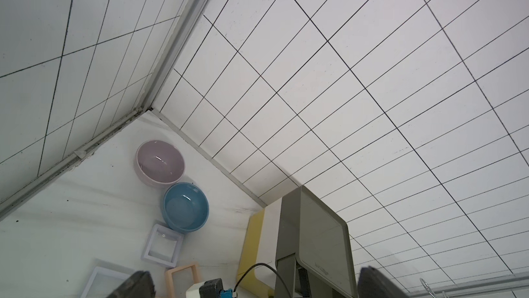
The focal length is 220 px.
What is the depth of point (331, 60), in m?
0.499
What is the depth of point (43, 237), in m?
0.371
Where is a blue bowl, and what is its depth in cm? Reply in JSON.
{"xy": [185, 203], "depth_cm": 56.8}
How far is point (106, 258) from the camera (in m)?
0.413
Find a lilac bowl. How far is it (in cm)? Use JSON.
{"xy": [159, 161], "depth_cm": 57.3}
